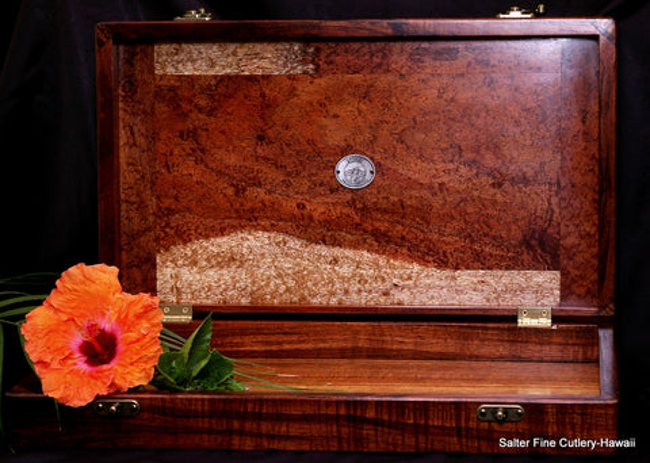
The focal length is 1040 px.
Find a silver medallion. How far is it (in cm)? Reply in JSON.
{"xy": [355, 171], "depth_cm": 94.4}
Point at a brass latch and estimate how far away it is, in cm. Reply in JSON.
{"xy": [115, 408], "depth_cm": 79.7}
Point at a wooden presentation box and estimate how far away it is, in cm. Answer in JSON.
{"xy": [363, 230], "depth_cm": 95.2}
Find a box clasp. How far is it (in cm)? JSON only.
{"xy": [500, 413], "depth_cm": 78.6}
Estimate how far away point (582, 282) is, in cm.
92.7
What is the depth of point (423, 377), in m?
0.919
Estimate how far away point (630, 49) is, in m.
0.970
